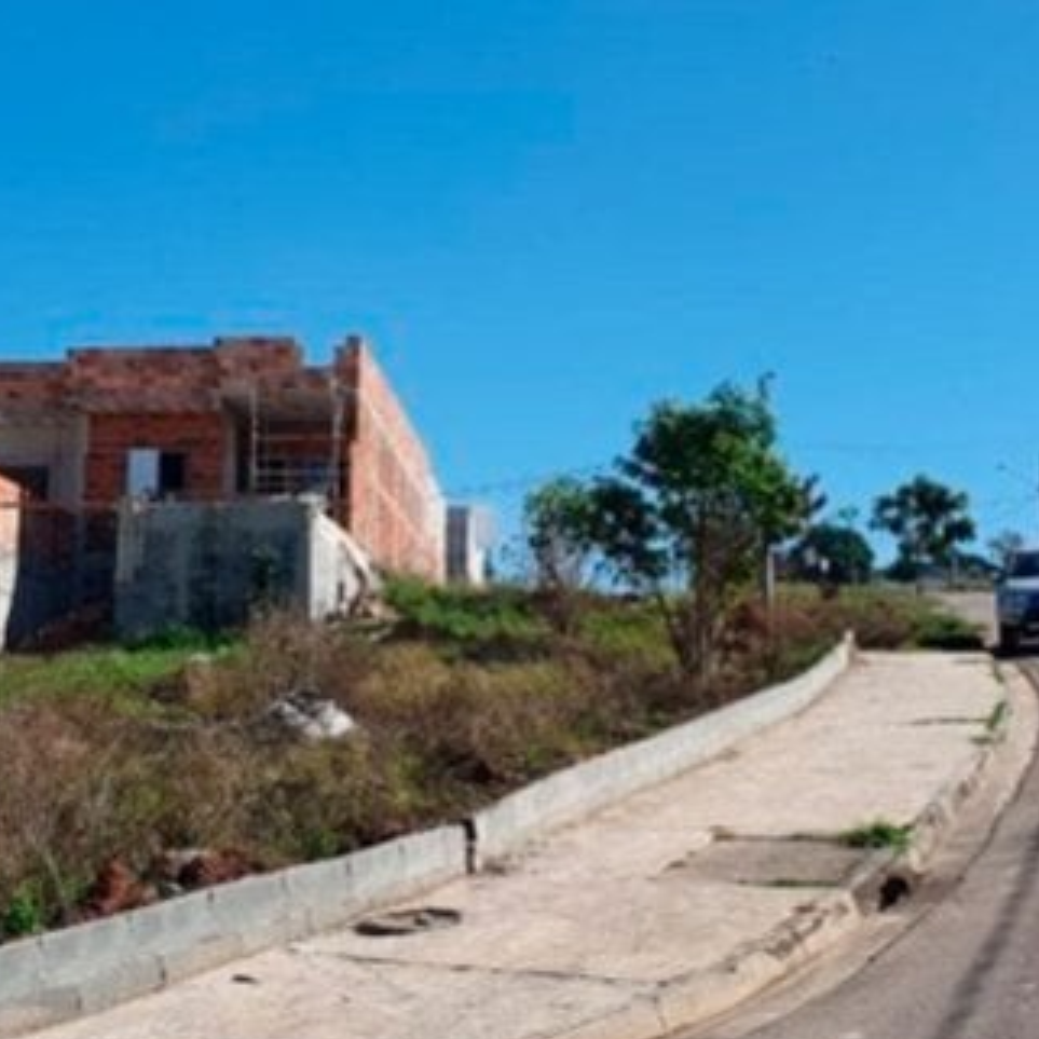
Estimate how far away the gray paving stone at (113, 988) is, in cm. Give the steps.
Endpoints: (70, 1006), (170, 972)
Real size ≈ 45.8 cm
Size in pixels = √((170 - 70)² + (1006 - 972)²) = 106 px
Focal length ≈ 1780 px
Depth = focal length × real size / size in pixels = 1780 × 45.8 / 106 = 769.1 cm
